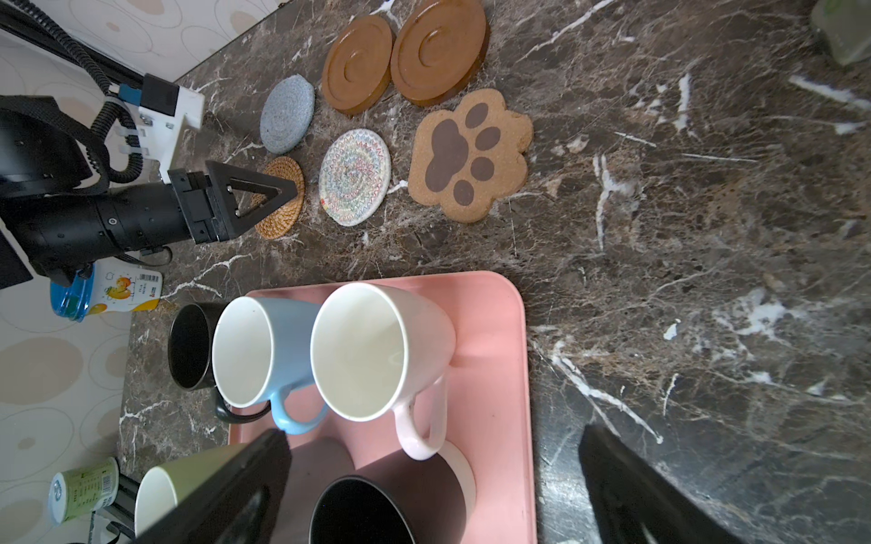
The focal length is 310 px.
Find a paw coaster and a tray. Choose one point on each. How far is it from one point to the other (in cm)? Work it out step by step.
Paw coaster: pixel (473, 140), depth ≈ 28.4 cm
Tray: pixel (488, 376), depth ≈ 25.6 cm
Gap across the image ≈ 19.7 cm
Depth gap = 28.4 − 25.6 = 2.8 cm
Straight-line distance = √(gap across the image² + depth gap²) = √(19.7² + 2.8²) = 19.9 cm
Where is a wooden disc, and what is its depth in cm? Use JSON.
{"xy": [355, 78], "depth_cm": 36.9}
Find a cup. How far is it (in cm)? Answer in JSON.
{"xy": [382, 335], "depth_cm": 25.6}
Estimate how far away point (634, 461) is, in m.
0.076
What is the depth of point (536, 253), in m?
0.253
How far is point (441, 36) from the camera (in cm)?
31.5
